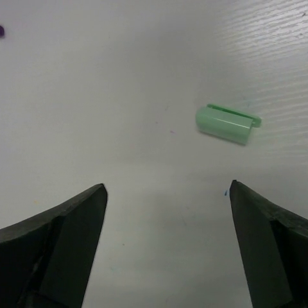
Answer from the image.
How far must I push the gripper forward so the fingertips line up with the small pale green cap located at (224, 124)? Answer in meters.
Around 0.050 meters to go.
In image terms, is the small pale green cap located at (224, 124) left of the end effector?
no
